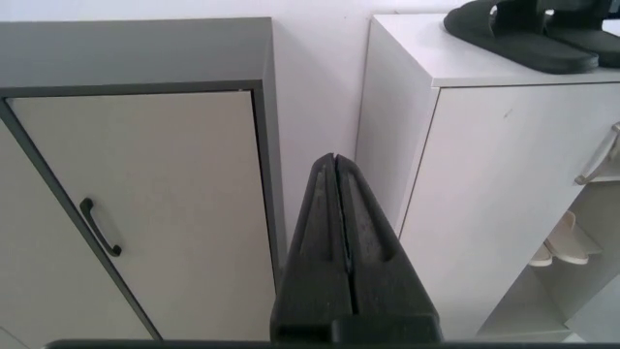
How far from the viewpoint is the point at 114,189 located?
320mm

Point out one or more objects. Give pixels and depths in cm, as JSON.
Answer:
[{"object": "white cabinet", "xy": [484, 194], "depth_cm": 36.1}]

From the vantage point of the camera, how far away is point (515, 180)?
1.153 feet

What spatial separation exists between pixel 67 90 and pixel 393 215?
1.151 ft

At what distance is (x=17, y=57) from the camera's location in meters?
0.302

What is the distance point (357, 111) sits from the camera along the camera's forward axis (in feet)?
1.762

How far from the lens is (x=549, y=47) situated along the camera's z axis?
28.6 centimetres

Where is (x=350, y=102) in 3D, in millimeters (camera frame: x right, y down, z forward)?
(67, -127, 525)

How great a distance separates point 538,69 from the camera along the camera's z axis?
28.0 centimetres

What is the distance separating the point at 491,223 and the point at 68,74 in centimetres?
48.2

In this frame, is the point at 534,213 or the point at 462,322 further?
the point at 462,322

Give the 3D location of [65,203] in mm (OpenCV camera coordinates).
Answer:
(-256, 25, 327)

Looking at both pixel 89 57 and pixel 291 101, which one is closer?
pixel 89 57

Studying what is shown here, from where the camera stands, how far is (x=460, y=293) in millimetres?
513

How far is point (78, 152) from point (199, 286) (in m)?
0.238

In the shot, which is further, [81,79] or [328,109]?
[328,109]

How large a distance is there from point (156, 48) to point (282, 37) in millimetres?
192

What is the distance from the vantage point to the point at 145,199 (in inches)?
13.00
